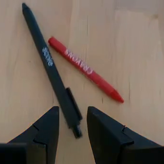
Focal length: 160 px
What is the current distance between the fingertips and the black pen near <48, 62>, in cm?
5.5 centimeters
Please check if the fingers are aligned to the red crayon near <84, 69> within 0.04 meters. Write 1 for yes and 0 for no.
1
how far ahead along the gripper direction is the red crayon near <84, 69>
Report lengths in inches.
1.6 inches
